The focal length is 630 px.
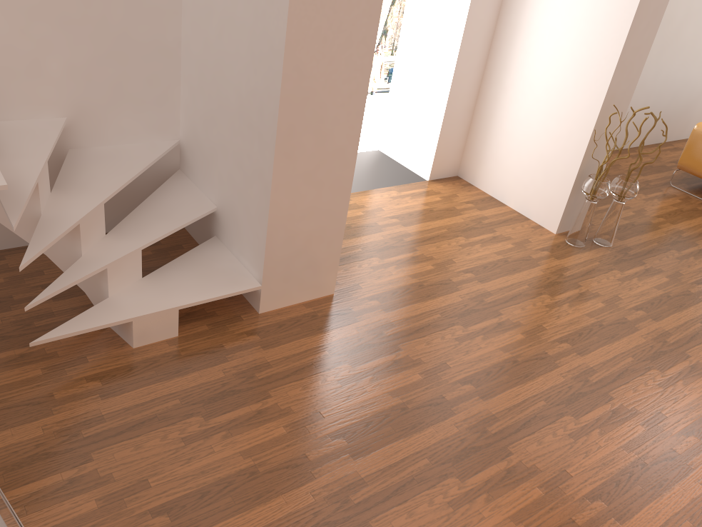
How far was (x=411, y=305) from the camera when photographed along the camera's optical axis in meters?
3.77

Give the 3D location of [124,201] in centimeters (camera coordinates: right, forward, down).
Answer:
(-140, 390, -38)

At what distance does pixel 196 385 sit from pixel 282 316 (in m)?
0.70

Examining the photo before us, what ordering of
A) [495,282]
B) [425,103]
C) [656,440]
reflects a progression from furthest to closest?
[425,103] > [495,282] > [656,440]

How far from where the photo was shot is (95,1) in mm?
3245

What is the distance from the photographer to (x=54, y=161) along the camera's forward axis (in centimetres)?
354

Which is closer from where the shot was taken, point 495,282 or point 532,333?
point 532,333

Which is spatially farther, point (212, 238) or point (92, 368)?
point (212, 238)

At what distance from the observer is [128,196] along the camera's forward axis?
391 centimetres

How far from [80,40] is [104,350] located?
5.30 feet

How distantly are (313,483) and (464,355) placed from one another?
1222 mm

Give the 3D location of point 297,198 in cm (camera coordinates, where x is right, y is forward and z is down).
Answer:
(-27, 322, -33)

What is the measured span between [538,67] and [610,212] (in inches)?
47.9

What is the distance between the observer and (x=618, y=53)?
13.9ft

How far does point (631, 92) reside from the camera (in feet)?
14.8

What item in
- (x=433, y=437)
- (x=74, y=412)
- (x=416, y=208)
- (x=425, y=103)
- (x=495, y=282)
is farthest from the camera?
(x=425, y=103)

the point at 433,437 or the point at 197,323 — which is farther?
the point at 197,323

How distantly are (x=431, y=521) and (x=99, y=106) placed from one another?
275 cm

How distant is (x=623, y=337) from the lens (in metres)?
3.82

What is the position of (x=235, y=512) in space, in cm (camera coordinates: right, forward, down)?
(-44, 240, 94)

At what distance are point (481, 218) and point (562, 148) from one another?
79 centimetres

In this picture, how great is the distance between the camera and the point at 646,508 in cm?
271

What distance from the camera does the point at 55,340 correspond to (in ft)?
9.20
